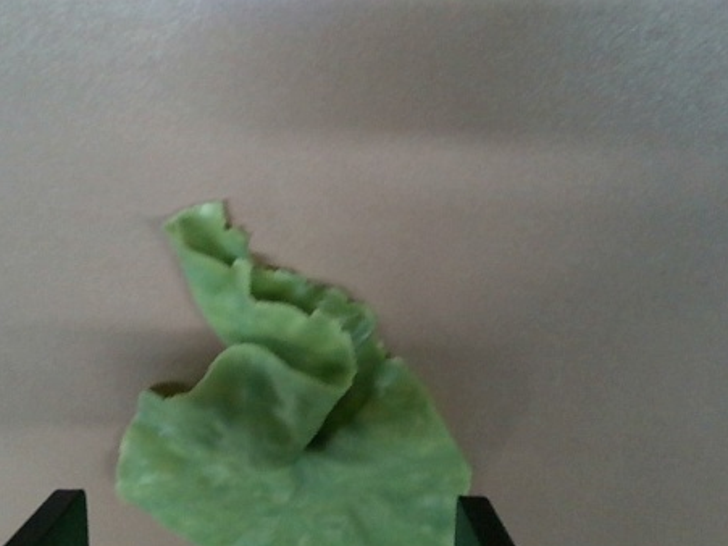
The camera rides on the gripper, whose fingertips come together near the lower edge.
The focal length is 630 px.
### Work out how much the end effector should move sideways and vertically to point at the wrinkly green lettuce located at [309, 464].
right 0.9 cm, then up 0.5 cm

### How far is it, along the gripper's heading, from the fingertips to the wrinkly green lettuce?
3.3 cm

